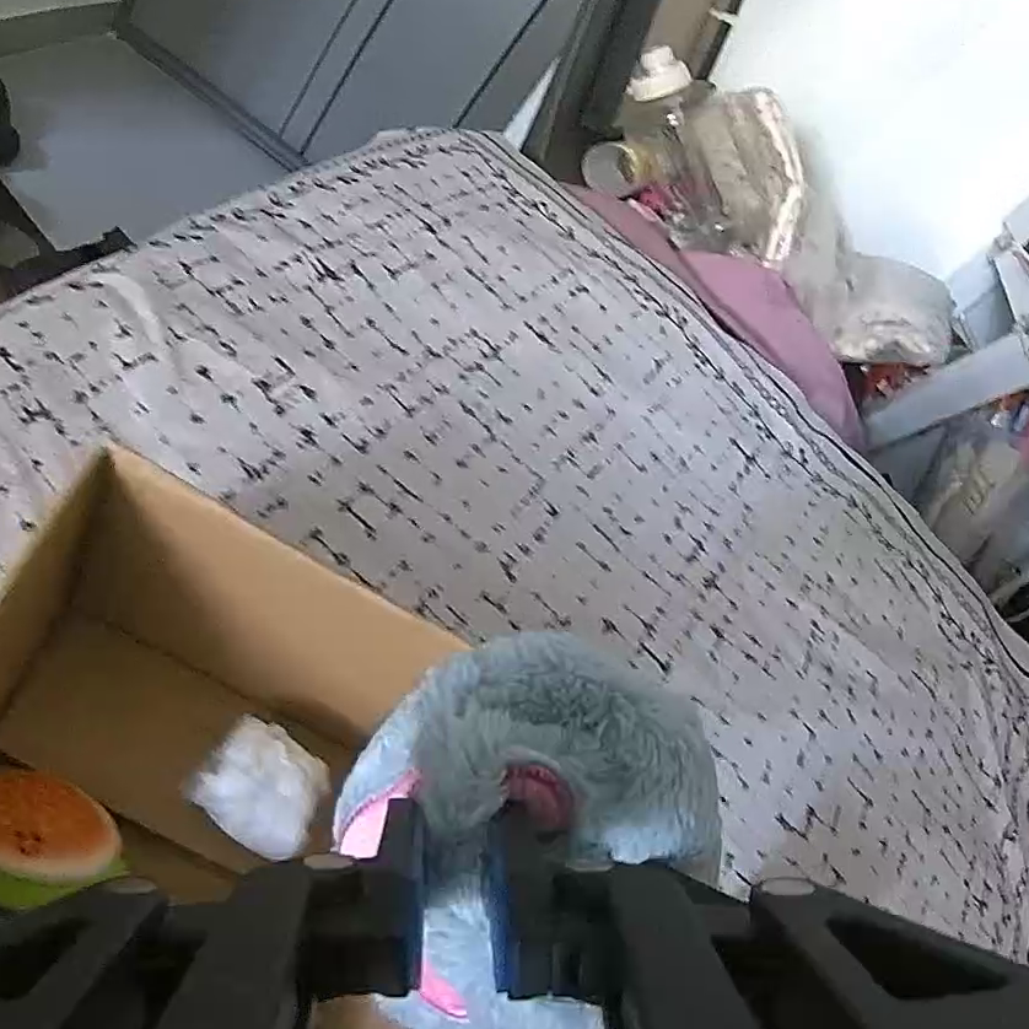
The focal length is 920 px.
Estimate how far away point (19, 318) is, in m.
0.384
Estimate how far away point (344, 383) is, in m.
0.478
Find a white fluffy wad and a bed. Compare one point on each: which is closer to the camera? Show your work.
White fluffy wad: at (260, 781), depth ≈ 30.5 cm
Bed: at (469, 425), depth ≈ 51.7 cm
Depths: 30.5 < 51.7
Answer: white fluffy wad
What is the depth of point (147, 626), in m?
0.331
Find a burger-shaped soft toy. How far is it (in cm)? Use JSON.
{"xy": [27, 830], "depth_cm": 25.6}
